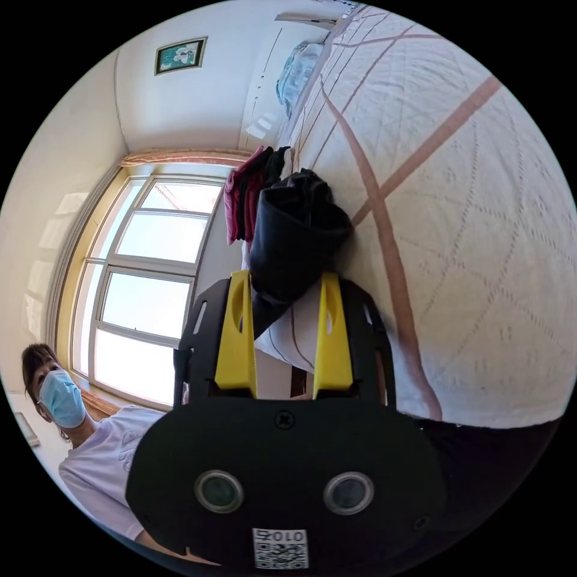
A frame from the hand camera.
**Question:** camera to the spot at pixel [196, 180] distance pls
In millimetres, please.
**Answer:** 2168 mm.

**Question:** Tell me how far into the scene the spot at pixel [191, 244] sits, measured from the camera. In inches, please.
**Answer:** 75.0 in.

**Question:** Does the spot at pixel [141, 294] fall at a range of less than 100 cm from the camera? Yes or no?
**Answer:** No.

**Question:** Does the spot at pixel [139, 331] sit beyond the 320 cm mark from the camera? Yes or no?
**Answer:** No.

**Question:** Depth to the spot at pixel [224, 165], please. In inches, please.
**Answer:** 77.0 in.

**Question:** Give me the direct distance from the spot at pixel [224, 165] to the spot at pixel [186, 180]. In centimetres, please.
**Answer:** 77.7 cm.

